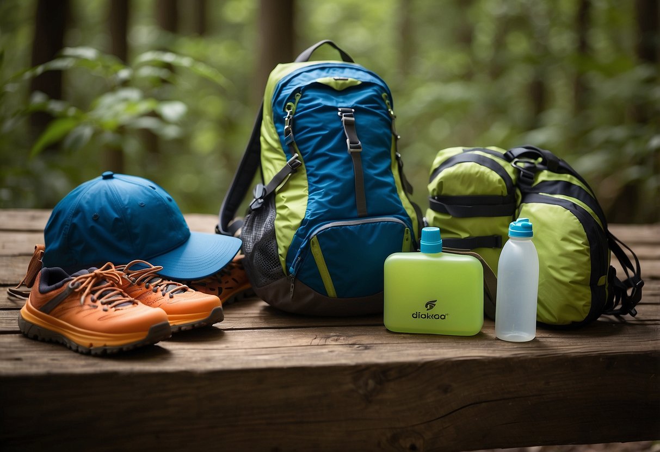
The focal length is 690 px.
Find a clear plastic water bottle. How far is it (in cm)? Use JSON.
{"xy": [517, 285], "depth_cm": 103.9}
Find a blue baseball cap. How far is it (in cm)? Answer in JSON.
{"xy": [130, 231], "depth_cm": 110.8}
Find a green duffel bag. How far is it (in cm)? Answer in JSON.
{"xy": [553, 217], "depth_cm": 108.9}
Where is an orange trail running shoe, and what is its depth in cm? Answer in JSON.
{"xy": [88, 312], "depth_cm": 97.5}
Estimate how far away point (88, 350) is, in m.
0.962
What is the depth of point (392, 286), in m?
1.064
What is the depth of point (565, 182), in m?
1.123
